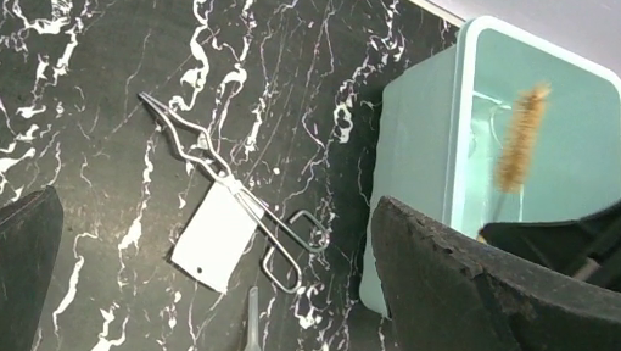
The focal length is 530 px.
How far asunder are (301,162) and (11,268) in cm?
43.7

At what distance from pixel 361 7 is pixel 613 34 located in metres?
0.33

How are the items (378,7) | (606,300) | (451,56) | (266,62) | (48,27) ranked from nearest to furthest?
(606,300) < (48,27) < (451,56) < (266,62) < (378,7)

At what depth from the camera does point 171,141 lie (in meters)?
0.47

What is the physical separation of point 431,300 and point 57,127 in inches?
15.41

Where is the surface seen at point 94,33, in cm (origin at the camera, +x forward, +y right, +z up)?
(44.2, -19.3, 12.7)

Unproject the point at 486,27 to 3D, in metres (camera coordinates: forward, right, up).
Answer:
(0.482, 0.151, 0.130)

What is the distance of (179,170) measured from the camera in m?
0.47

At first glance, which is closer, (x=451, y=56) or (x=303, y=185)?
(x=451, y=56)

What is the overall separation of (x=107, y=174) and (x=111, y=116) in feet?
0.17

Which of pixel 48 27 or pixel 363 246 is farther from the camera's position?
pixel 363 246

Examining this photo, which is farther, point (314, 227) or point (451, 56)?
point (314, 227)

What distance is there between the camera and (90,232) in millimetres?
426

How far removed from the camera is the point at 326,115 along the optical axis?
563 millimetres

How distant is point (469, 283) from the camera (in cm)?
9.9

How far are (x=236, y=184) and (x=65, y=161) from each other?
15.7cm

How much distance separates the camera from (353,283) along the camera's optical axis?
0.56 metres

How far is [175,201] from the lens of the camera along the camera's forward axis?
0.47 m

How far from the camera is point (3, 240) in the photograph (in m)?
0.10

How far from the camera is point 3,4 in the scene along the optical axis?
0.40 metres

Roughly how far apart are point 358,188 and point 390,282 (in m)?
0.43

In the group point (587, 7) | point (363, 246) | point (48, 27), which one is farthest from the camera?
point (587, 7)

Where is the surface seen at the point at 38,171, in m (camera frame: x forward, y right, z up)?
(0.407, -0.225, 0.003)
